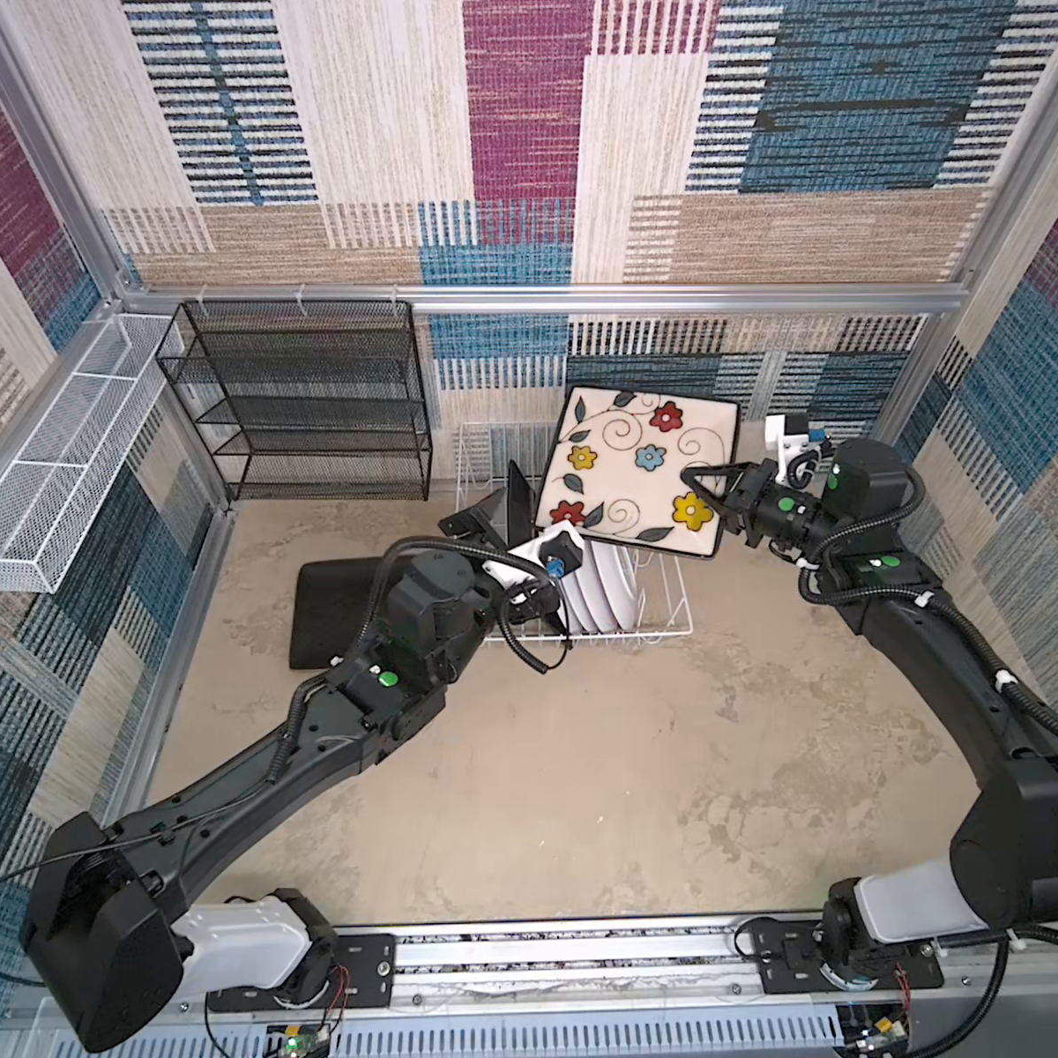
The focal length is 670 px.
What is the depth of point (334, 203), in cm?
86.6
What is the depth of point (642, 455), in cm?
79.4
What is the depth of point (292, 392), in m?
1.12
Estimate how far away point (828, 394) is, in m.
1.13
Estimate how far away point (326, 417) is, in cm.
115.0
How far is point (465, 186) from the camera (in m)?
0.85
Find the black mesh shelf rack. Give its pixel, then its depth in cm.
(301, 399), 111.7 cm
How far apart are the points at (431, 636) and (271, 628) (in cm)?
58.2
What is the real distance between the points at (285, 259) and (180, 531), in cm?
49.4
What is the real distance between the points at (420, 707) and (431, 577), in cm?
10.7
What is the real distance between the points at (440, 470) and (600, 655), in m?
0.47
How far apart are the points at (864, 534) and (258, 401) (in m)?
0.93
